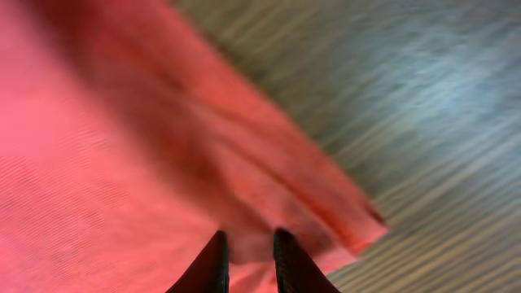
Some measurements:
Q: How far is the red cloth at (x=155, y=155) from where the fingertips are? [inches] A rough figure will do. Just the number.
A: 2
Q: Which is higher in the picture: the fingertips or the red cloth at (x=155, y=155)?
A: the red cloth at (x=155, y=155)
